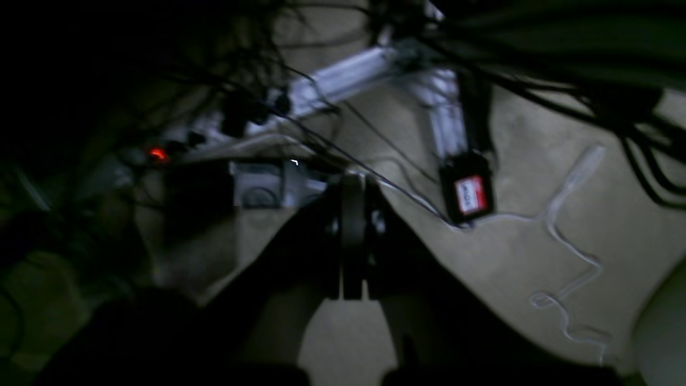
Which is closer: the beige floor at pixel column 536, row 236, the surface at column 233, row 78? Answer in a sentence.
Answer: The surface at column 233, row 78 is in front.
Distance of the silvery frame rail at pixel column 343, row 80 from the lens (centimetres)? No need to be exact. Answer in a sentence.
Answer: I'd say 59 cm.
Estimate the camera's range to the surface at column 620, row 284. (Unit: centimetres) No need to be exact. Tell me briefly.
Answer: Depth: 83 cm.
